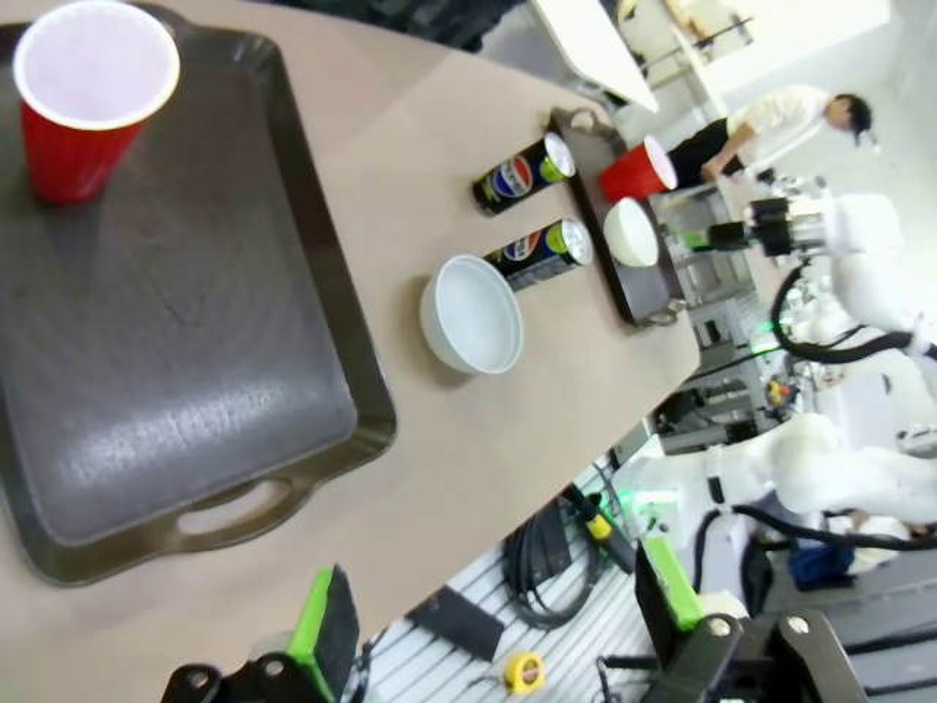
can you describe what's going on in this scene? a gripper with green-lined fingers is held over a beige table with dark trays, red cups, white bowls and two dark cans on it. behind the table there are white robot arms, cables and a person in a white top in what looks like a lab or workshop.
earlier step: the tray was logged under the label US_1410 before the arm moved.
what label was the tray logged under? US_1410
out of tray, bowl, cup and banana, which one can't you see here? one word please banana
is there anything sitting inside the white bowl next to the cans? no, it's empty
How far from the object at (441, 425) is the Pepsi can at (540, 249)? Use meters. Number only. 0.195
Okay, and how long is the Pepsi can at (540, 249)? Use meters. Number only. 0.100
